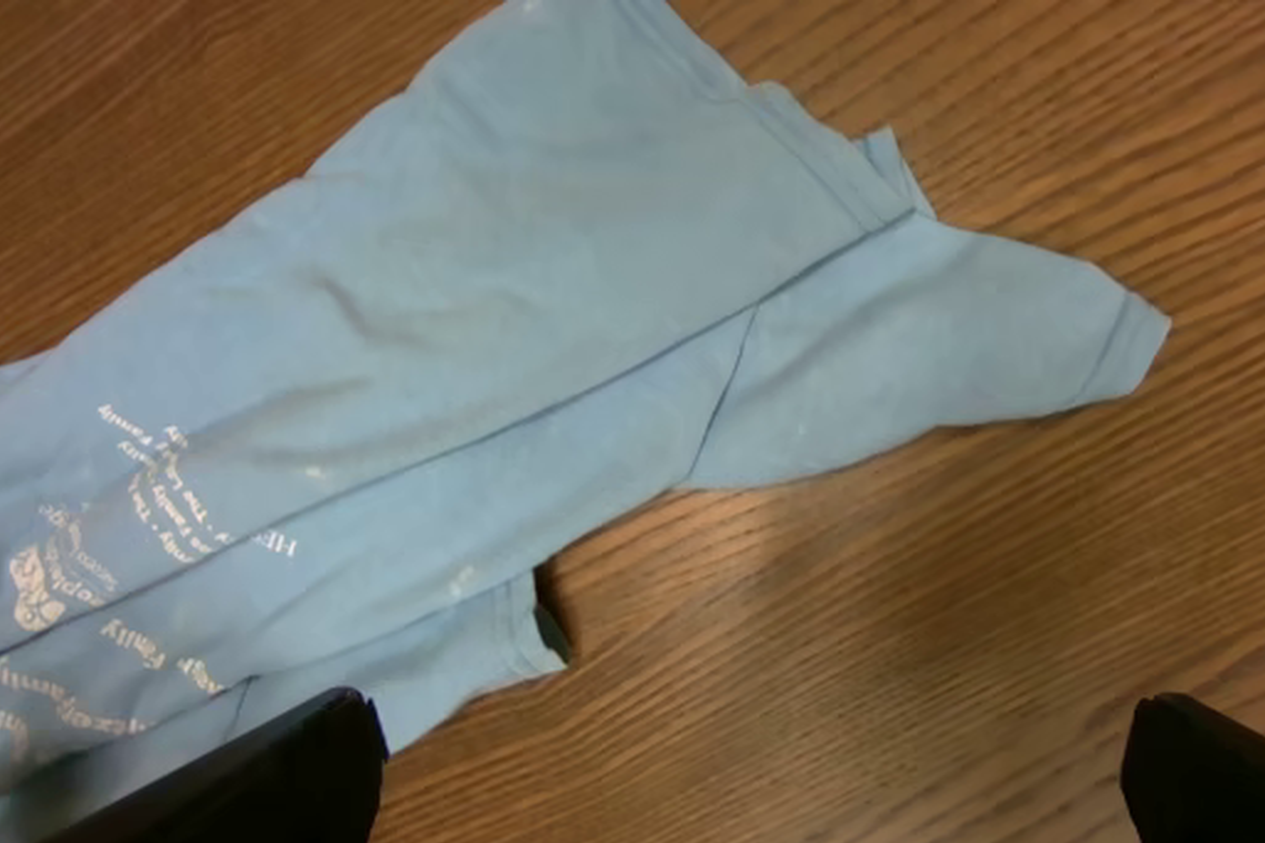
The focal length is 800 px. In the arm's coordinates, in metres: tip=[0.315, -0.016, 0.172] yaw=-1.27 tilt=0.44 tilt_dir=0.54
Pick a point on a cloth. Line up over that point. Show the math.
Cloth: pixel (933, 329)
Going straight down, the gripper lands at: (812, 541)
Gap right in the image ≈ 0.040 m
Gap up in the image ≈ 0.072 m
Image right, in the arm's axes = (cos(yaw), sin(yaw)) = (cos(-1.27), sin(-1.27)) = (0.296, -0.955)
Image up, in the arm's axes = (-sin(yaw), cos(yaw)) = (0.955, 0.296)
Move = gap right × image right + gap up × image up = 0.040 × (0.296, -0.955) + 0.072 × (0.955, 0.296) = (0.081, -0.017) m
New position = tip + move = (0.315, -0.016) + (0.081, -0.017) = (0.396, -0.033) m
Length of the move = √(0.081² + (-0.017)²) = 0.083 m
Lined up before the move (within 0.02 m)? 0.083 ≥ 0.02, so no
